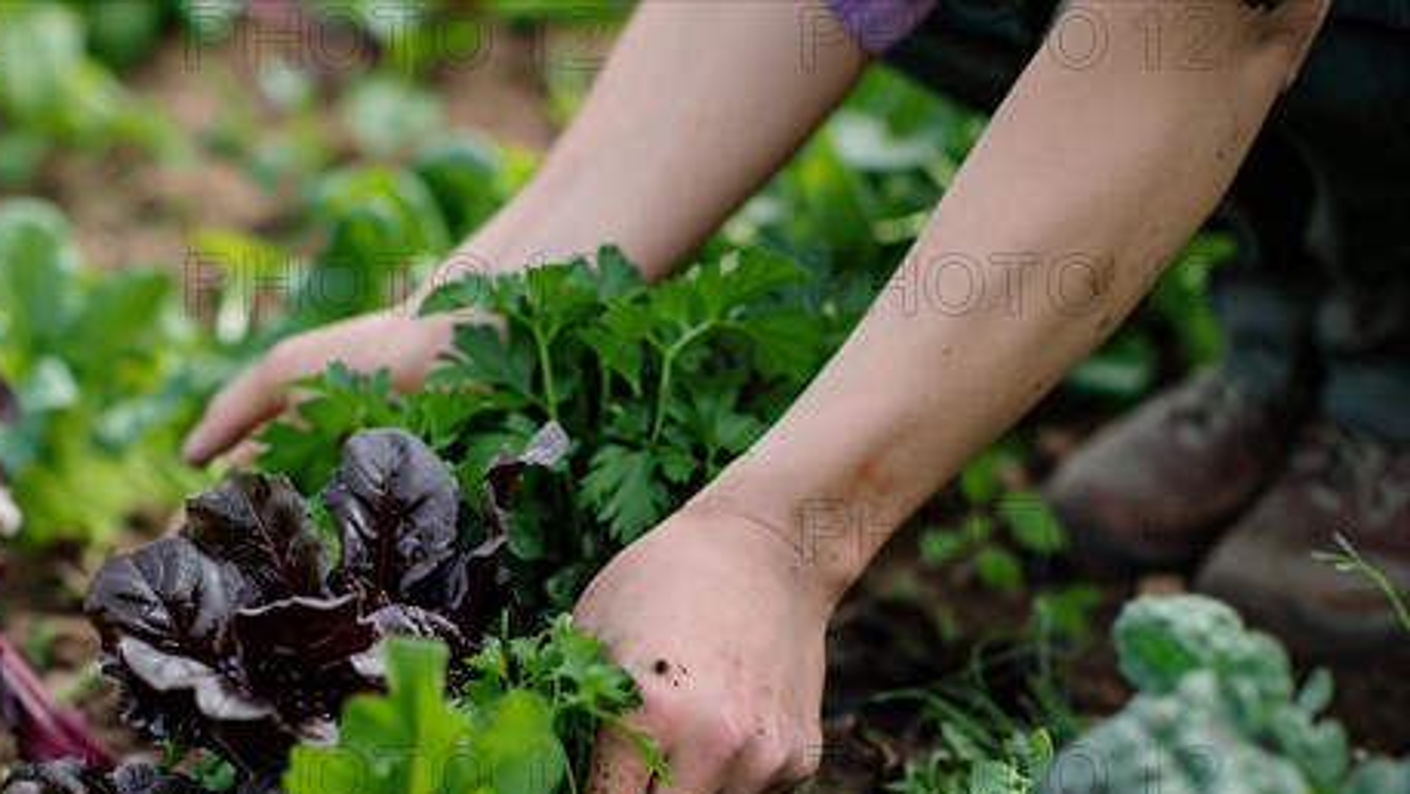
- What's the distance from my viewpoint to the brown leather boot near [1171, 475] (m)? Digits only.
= 1.672
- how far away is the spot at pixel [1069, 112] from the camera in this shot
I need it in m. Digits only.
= 1.217
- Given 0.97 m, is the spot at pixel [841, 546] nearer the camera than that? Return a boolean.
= false
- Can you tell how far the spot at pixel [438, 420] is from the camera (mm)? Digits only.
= 1317
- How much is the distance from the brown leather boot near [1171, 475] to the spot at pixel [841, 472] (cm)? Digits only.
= 48.9
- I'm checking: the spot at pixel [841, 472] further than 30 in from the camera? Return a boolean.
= true
